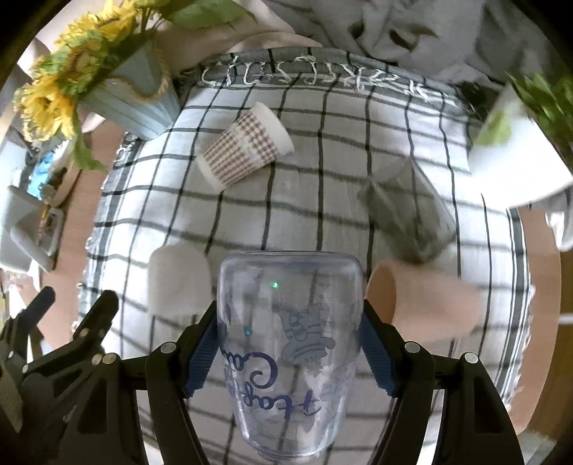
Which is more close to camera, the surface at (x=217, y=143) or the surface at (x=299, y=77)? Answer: surface at (x=217, y=143)
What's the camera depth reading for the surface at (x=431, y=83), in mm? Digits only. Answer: 224
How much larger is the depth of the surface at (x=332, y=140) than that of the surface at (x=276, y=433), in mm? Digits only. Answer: 179
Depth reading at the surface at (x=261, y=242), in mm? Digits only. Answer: 231
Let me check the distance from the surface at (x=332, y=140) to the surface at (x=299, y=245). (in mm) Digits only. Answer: 142
